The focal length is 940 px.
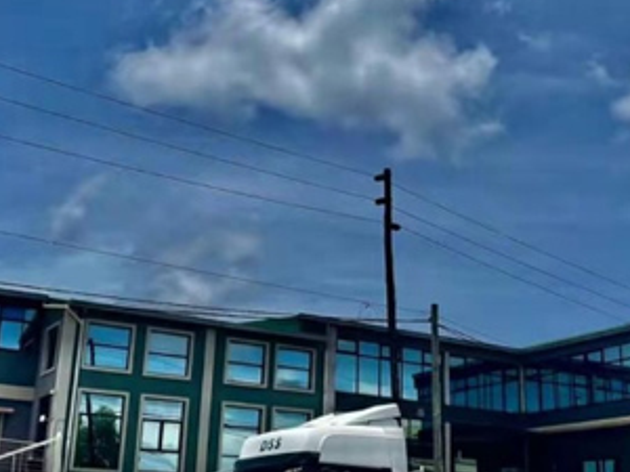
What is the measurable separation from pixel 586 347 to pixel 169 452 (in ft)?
66.7

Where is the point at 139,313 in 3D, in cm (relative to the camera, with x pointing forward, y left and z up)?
(3536, 653, -294)

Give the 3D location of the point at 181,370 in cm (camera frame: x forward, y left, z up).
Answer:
(3614, 510, -519)

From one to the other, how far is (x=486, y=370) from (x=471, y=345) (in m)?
1.50

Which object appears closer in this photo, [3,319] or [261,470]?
[261,470]

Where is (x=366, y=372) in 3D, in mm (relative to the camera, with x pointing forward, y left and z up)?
(40735, -2250, -5980)

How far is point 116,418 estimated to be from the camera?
3421 centimetres

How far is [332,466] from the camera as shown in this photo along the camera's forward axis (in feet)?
55.0

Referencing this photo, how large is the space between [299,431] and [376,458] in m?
1.56

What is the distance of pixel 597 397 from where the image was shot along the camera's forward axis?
42725 mm

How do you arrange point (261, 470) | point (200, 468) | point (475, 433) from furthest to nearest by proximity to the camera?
point (475, 433), point (200, 468), point (261, 470)

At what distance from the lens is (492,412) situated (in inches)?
1725

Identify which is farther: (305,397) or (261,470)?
(305,397)

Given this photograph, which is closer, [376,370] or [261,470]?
[261,470]

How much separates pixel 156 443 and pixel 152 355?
130 inches

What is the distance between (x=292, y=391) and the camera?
1509 inches

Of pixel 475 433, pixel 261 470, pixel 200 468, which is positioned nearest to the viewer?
pixel 261 470

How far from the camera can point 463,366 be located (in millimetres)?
45016

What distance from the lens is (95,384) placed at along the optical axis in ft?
112

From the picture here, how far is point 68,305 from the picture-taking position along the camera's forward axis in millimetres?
34291

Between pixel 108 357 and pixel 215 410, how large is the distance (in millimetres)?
4623

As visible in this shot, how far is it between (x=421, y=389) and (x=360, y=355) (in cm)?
370

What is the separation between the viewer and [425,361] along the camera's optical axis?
4328 centimetres
